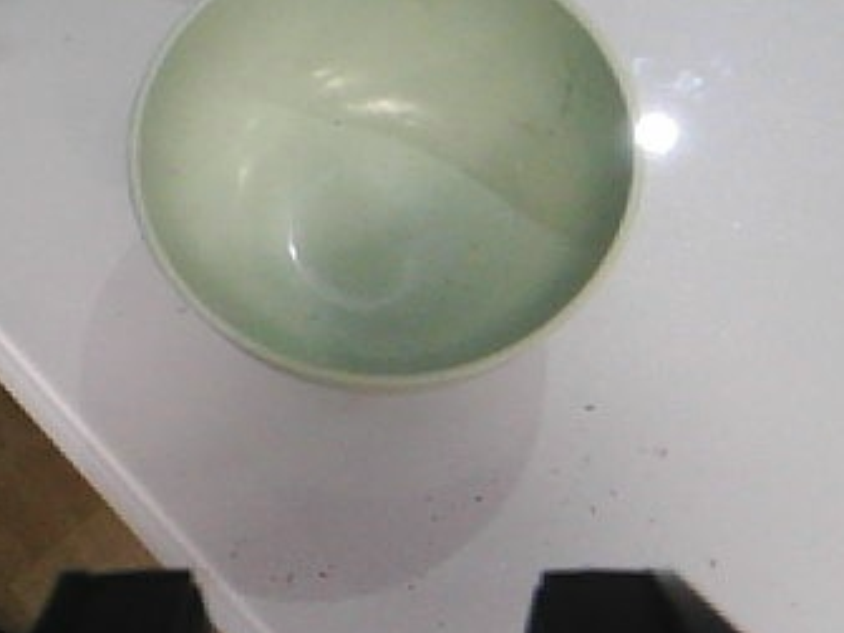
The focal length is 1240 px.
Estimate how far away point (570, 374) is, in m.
0.36
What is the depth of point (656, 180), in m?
0.39
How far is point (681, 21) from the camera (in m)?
0.41
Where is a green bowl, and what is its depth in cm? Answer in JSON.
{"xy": [386, 152], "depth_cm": 37.1}
